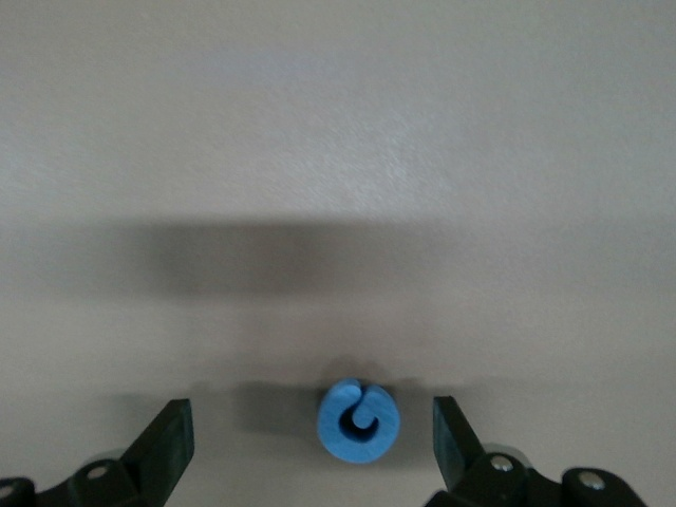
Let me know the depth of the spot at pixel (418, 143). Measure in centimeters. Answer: 15.4 cm.
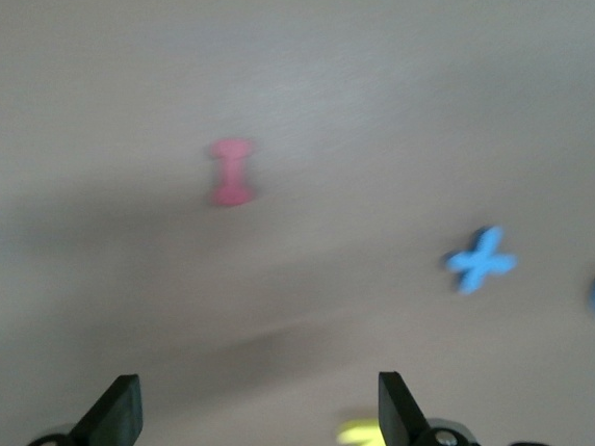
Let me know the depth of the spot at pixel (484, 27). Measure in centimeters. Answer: 21.8 cm.
